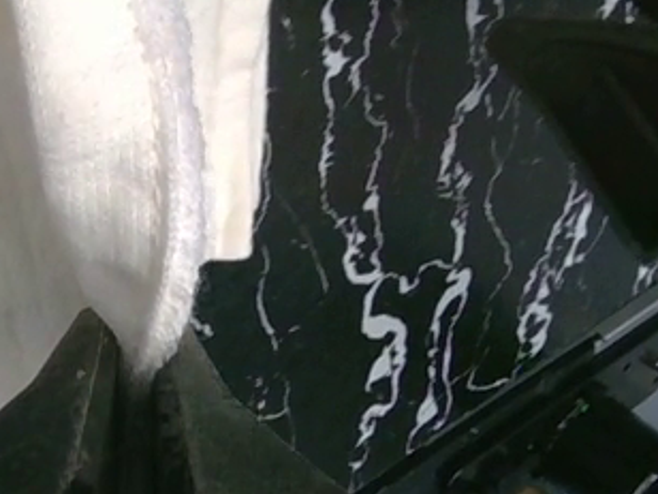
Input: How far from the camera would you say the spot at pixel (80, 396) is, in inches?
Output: around 3.9 in
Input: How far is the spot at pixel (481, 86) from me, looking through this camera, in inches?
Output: around 14.6 in
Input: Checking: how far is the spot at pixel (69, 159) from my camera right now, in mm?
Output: around 121 mm
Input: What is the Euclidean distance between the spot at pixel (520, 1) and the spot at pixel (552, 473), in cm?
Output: around 31.2 cm
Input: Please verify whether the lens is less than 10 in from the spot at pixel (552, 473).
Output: nope
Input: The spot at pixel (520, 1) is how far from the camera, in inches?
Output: around 14.2 in
